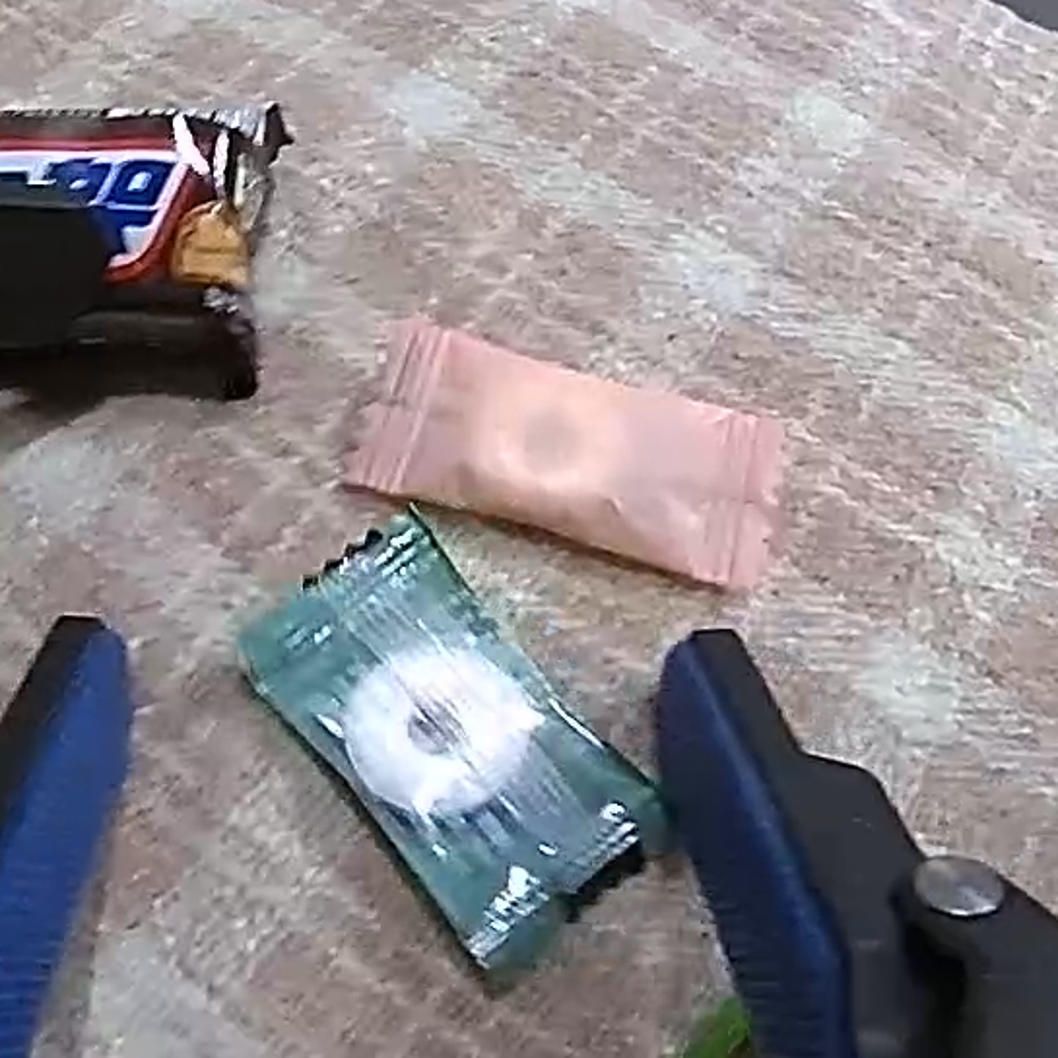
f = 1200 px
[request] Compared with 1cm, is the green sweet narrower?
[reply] no
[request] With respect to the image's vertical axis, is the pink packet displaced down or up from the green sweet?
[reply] up
